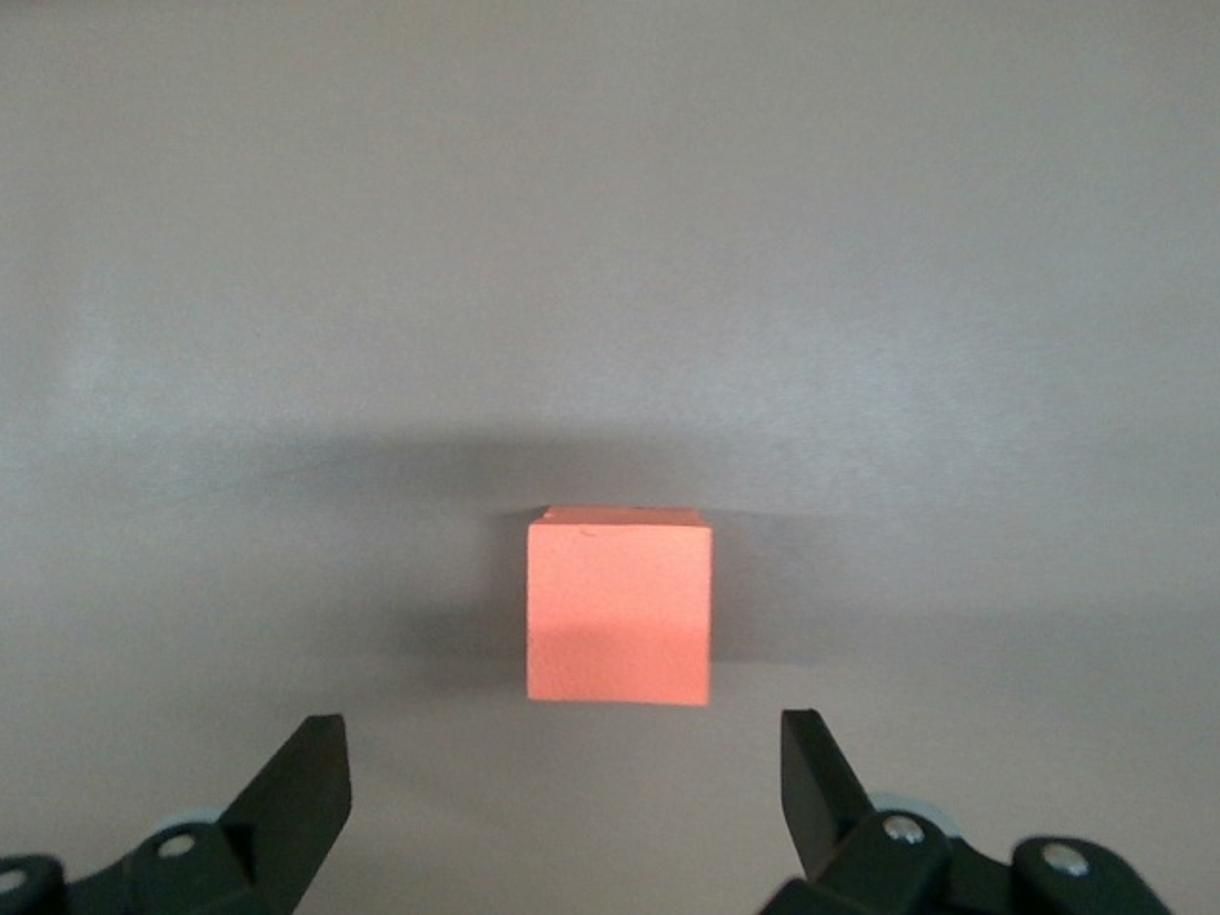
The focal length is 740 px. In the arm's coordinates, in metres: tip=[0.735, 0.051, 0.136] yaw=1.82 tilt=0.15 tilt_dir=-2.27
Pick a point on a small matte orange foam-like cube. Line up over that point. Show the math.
Small matte orange foam-like cube: at (620, 576)
Spot straight below the gripper: (601, 643)
Offset right in the image ≈ 0.007 m
Offset up in the image ≈ 0.022 m
Image right, in the arm's axes = (cos(yaw), sin(yaw)) = (cos(1.82), sin(1.82)) = (-0.247, 0.969)
Image up, in the arm's axes = (-sin(yaw), cos(yaw)) = (-0.969, -0.247)
Move = offset right × image right + offset up × image up = 0.007 × (-0.247, 0.969) + 0.022 × (-0.969, -0.247) = (-0.023, 0.001) m
Goal = tip + move = (0.735, 0.051) + (-0.023, 0.001) = (0.712, 0.052) m
Distance to move = √((-0.023)² + 0.001²) = 0.023 m
Lined up before moving (within 0.02 m)? 0.023 ≥ 0.02, so no
